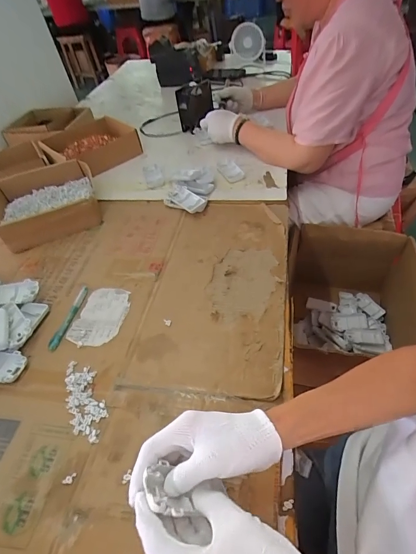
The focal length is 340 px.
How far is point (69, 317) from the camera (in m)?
0.565
